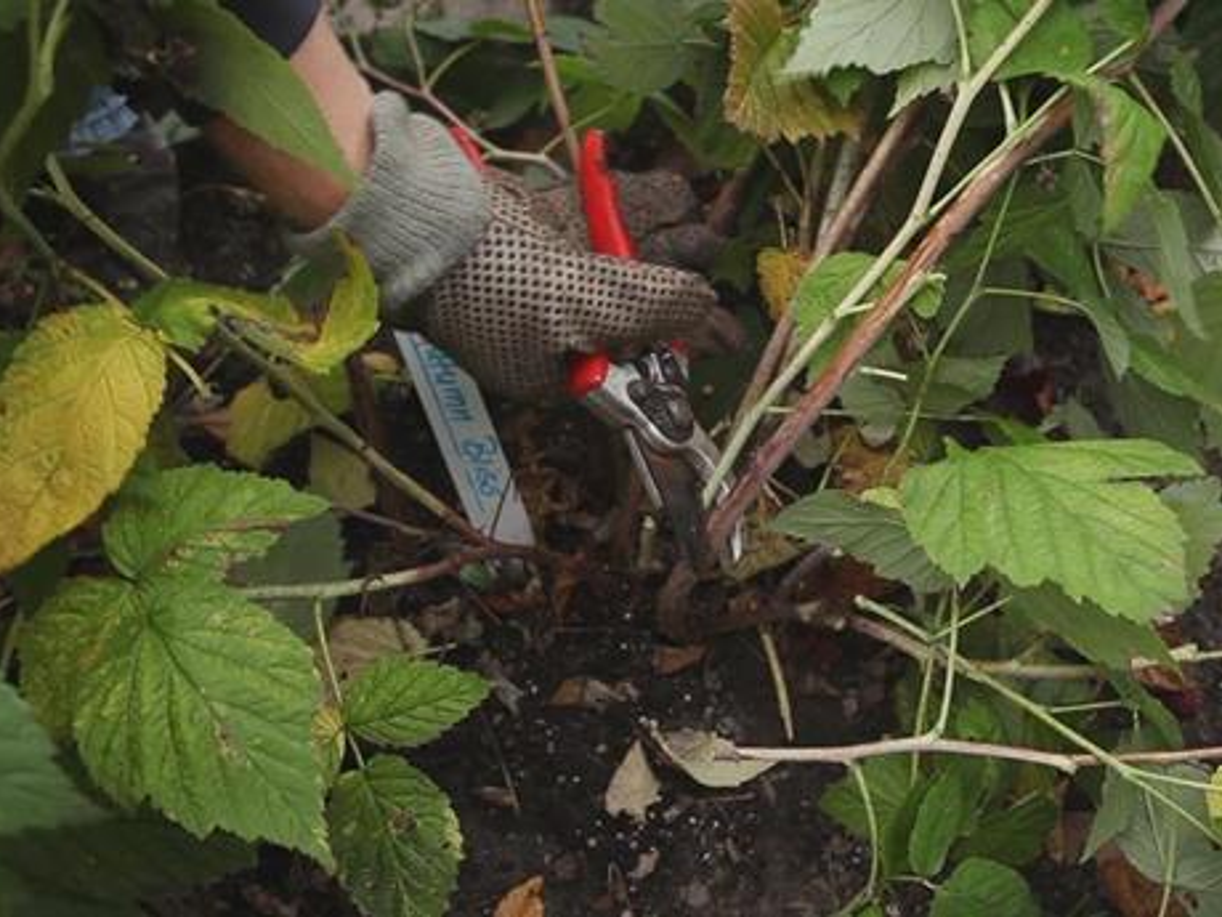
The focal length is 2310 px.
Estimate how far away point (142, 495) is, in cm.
88.7
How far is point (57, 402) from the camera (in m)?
0.851
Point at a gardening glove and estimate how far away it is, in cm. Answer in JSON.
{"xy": [495, 264], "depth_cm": 105.1}
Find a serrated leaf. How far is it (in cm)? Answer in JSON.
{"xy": [1058, 519], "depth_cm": 88.4}
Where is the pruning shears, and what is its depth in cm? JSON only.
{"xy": [641, 381], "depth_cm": 105.9}
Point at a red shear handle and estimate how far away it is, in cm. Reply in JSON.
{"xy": [601, 243], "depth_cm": 111.8}
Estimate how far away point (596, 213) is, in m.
1.121
